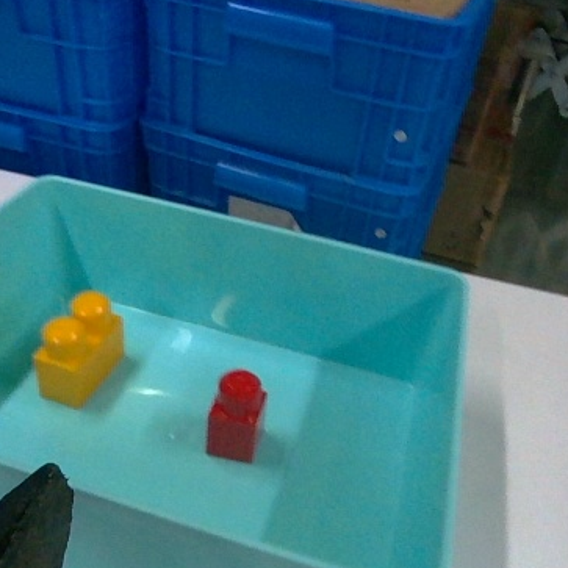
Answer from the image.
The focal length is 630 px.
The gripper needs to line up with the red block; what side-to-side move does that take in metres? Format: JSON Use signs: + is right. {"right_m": -0.031}
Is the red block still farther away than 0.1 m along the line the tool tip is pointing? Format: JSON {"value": true}
